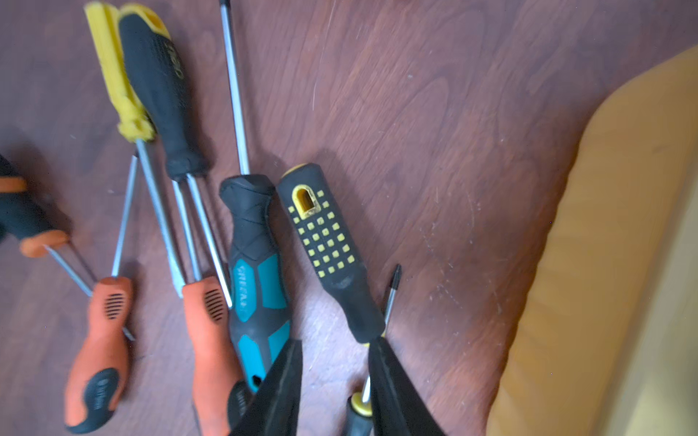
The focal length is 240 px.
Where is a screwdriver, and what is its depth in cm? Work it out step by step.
Pixel: (306, 196)
Endpoints: (312, 263), (355, 244)
Apparent size = √((355 - 312)² + (263 - 244)²) = 47 px
Real size ≈ 2.2 cm
Depth = focal length · real size / apparent size = 240 · 2.2 / 47 = 11.2 cm
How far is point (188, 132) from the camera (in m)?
0.14
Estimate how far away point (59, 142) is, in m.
0.15
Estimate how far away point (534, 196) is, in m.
0.13
